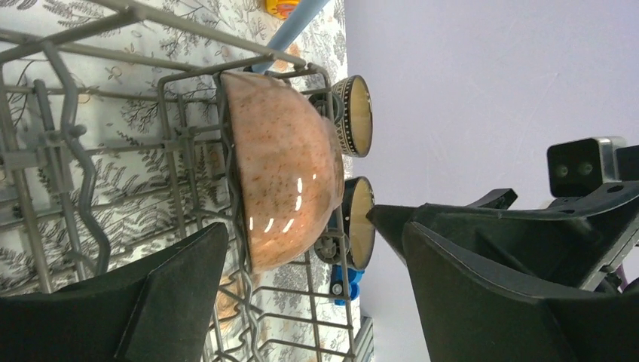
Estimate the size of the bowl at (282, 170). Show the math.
True size ≈ 10.2 cm
Edge pixels: (274, 78), (303, 252)
Size in pixels = √((303 − 274)² + (252 − 78)²) = 176 px
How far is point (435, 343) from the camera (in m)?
0.110
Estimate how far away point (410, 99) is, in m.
0.615
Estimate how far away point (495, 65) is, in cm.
55.2
